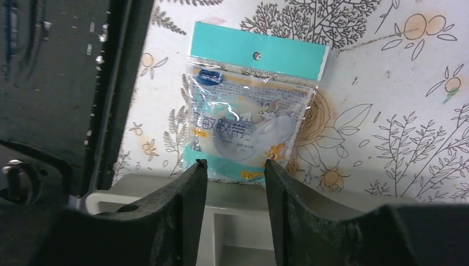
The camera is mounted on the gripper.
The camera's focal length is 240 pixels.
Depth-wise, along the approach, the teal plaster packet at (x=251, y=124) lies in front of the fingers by 20 millimetres.
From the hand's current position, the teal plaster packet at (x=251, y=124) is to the right.
